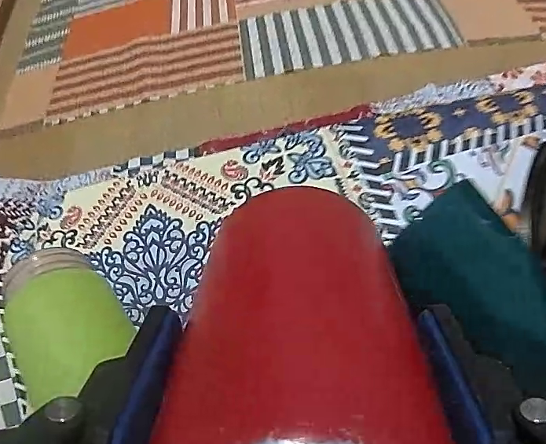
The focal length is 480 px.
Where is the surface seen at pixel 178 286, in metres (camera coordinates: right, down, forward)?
(-0.051, 0.035, 0.257)

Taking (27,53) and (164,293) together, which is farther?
(27,53)

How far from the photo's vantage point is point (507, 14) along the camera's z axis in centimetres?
58.8

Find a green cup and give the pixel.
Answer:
(66, 339)

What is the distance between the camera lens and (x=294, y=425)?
0.224 ft

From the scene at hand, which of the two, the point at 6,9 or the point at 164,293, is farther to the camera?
the point at 6,9

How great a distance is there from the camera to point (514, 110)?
0.281 metres

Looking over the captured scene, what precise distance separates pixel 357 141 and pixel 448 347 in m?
0.207

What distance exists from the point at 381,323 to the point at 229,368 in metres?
0.032

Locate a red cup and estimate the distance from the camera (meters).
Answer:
(302, 378), 0.077 meters

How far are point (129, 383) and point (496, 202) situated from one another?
22.8 cm

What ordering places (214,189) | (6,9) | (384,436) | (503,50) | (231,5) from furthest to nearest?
(6,9) → (231,5) → (503,50) → (214,189) → (384,436)

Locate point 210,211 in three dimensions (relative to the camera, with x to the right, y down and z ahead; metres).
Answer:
(-0.036, -0.006, 0.278)

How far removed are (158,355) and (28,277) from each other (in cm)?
13.7

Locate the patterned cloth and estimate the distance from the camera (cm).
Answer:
(160, 205), 28.6 cm

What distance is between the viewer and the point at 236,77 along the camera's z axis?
0.585m

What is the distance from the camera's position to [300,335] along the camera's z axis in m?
0.088

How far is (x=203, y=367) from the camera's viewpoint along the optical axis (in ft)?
0.291

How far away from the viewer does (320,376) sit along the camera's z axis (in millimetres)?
77

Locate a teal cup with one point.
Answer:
(482, 284)

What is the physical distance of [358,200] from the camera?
0.267 metres
